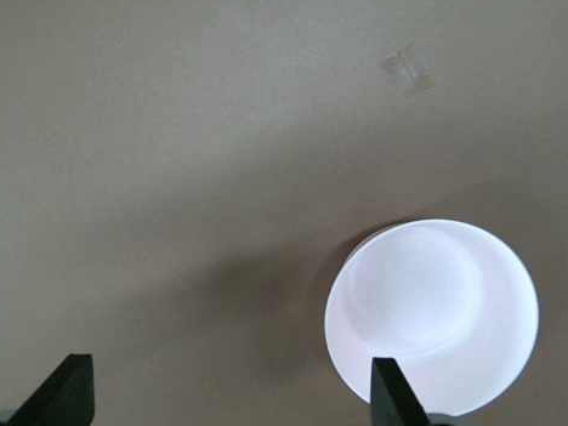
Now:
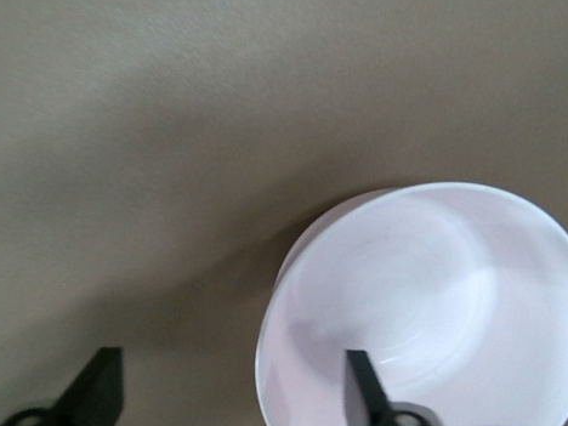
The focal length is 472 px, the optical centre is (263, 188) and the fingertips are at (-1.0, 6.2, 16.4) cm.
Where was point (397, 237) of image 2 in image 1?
[419, 252]
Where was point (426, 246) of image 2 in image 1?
[438, 260]
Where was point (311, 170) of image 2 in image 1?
[368, 205]
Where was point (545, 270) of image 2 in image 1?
[512, 286]
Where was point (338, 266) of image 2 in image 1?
[379, 268]
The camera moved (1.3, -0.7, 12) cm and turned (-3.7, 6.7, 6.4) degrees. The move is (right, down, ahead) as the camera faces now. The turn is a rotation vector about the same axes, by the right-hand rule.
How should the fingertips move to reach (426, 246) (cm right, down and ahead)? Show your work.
Match in image 1: (438, 260)
Lens distortion: small
Corrected for the turn = (438, 260) rotated by (3.7, -6.7, -6.4) degrees = (382, 211)
Disparity in x = 382 - 426 = -44 px
Pixels from centre = 382 - 263 = 119 px
Depth = (focal length × move right - pixels from centre × move ahead) / disparity = (472 × 1.3 - 119 × 12) / (-44) = (613.6 - 1428) / (-44) = -814.4 / (-44) = 18.5 cm
Right of the camera = (x - centre x) × depth / focal length = (426 - 263) × 18.5 / 472 = 6.4 cm
Down from the camera = (y - centre y) × depth / focal length = (246 - 188) × 18.5 / 472 = 2.3 cm
Offset = (right, down, depth) - fingertips = (6.4, 2.3, 18.5) - (-1.0, 6.2, 16.4) = (7.4, -3.9, 2.1) cm
Is that point where the fingertips would close? no
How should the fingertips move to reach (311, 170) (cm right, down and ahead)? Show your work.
Match in image 1: (368, 205)
Lens distortion: small
Corrected for the turn = (368, 205) rotated by (3.7, -6.7, -6.4) degrees = (311, 166)
Disparity in y = 166 - 170 = -4 px, too small to triangulate
Depth by eye ≈ 18.3 cm
Right of the camera = (x - centre x) × depth / focal length = (311 - 263) × 18.3 / 472 = 1.9 cm
Down from the camera = (y - centre y) × depth / focal length = (170 - 188) × 18.3 / 472 = -0.7 cm
Offset = (right, down, depth) - fingertips = (1.9, -0.7, 18.3) - (-1.0, 6.2, 16.4) = (2.9, -6.9, 1.9) cm
Is that point where the fingertips would close? no
